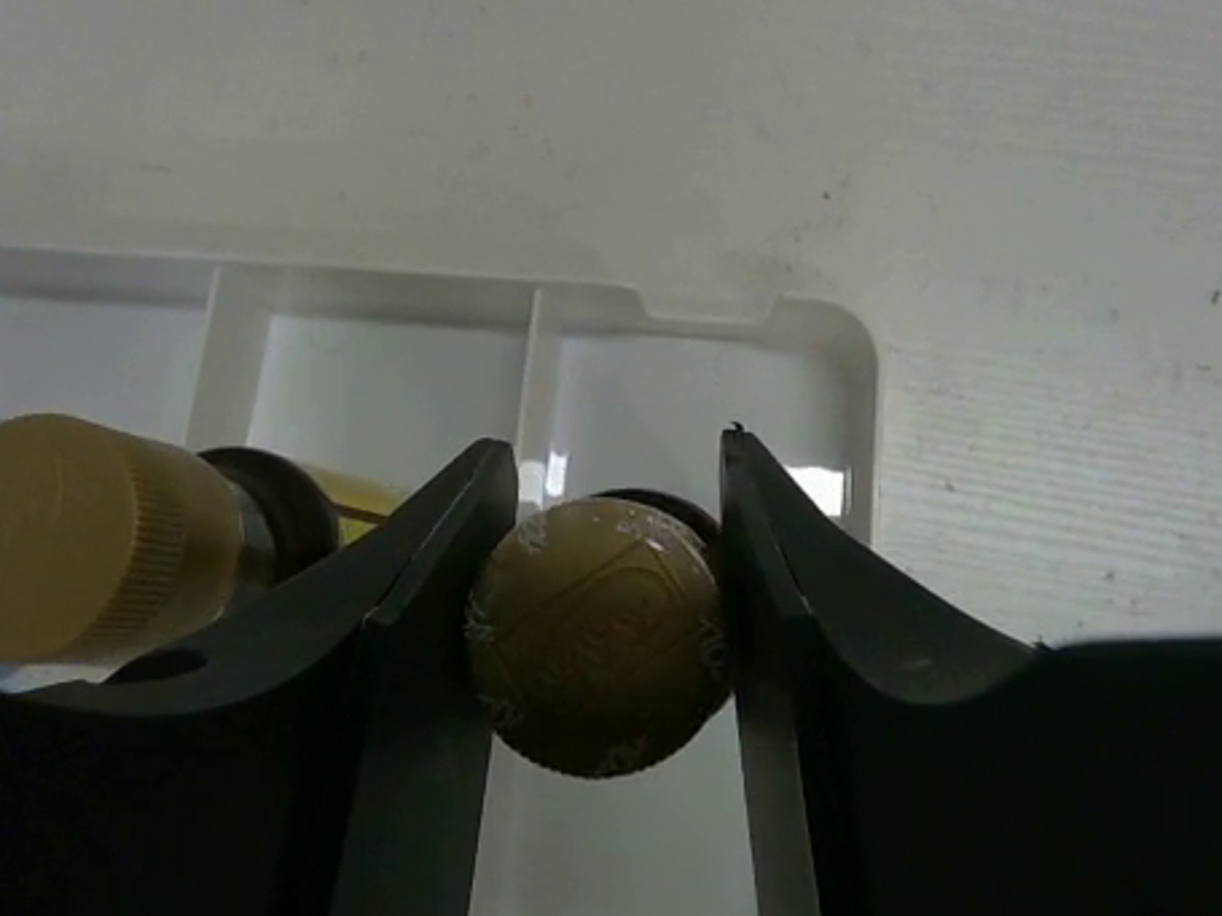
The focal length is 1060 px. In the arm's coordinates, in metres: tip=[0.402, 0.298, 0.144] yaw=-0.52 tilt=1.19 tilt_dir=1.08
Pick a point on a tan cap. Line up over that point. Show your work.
Tan cap: pixel (597, 635)
Spot straight below the gripper: (674, 555)
Error right in the image: about 0.003 m
Error up in the image: about -0.025 m
Image right, in the arm's axes = (cos(yaw), sin(yaw)) = (cos(-0.52), sin(-0.52)) = (0.868, -0.497)
Image up, in the arm's axes = (-sin(yaw), cos(yaw)) = (0.497, 0.868)
Move = error right * image right + error up * image up = 0.003 * (0.868, -0.497) + (-0.025) * (0.497, 0.868) = (-0.010, -0.023) m
Target = tip + move = (0.402, 0.298) + (-0.010, -0.023) = (0.392, 0.275) m
Distance to move = sqrt((-0.010)^2 + (-0.023)^2) = 0.025 m
Lined up before moving (within 0.02 m)? 0.025 >= 0.02, so no
